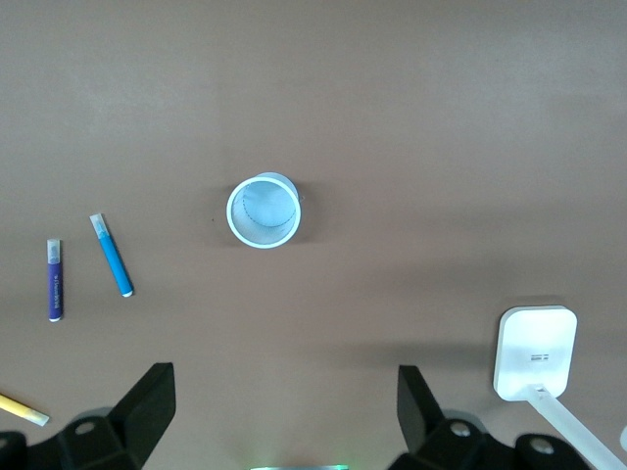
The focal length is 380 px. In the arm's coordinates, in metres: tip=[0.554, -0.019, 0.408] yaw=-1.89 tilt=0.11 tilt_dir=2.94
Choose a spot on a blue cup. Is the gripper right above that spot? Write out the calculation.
Blue cup: pixel (264, 211)
Going straight down, the gripper lands at: (302, 215)
Error right in the image ~ -0.056 m
Error up in the image ~ 0.008 m
Image right, in the arm's axes = (cos(yaw), sin(yaw)) = (cos(-1.89), sin(-1.89)) = (-0.314, -0.949)
Image up, in the arm's axes = (-sin(yaw), cos(yaw)) = (0.949, -0.314)
Move = error right * image right + error up * image up = -0.056 * (-0.314, -0.949) + 0.008 * (0.949, -0.314) = (0.025, 0.051) m
Goal = tip + move = (0.554, -0.019) + (0.025, 0.051) = (0.579, 0.032) m
Distance to move = sqrt(0.025**2 + 0.051**2) = 0.057 m
Lined up (within 0.02 m)? 0.057 >= 0.02, so no
